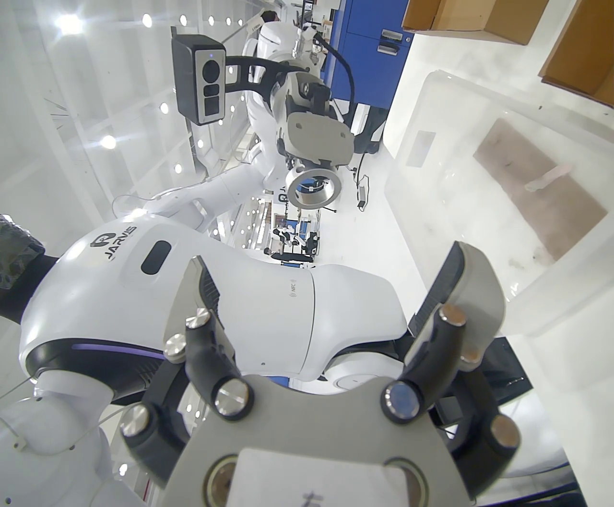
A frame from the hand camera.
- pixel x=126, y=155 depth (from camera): 3.425 m.
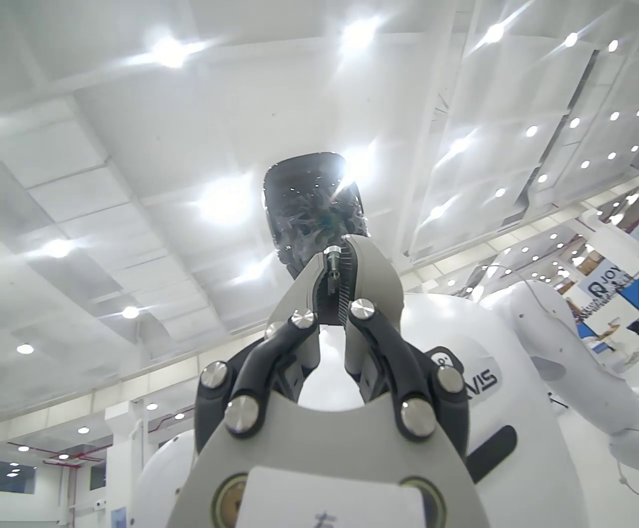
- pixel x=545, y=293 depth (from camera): 0.330 m.
